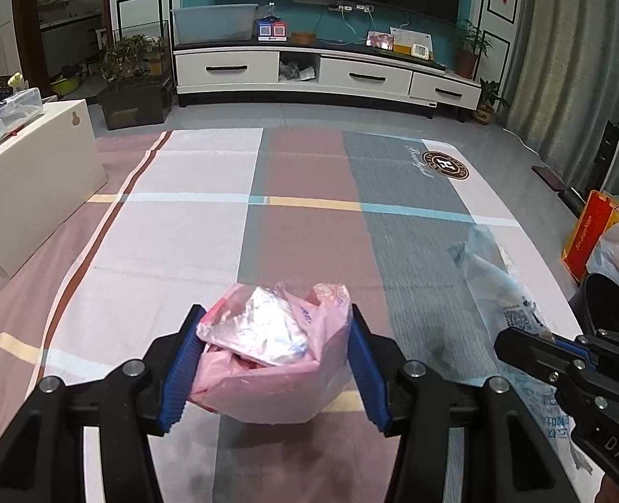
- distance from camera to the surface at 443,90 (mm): 1647
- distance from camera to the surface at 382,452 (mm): 158
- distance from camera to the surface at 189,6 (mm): 1265
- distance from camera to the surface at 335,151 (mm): 405
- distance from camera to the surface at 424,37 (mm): 1589
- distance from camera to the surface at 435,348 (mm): 215
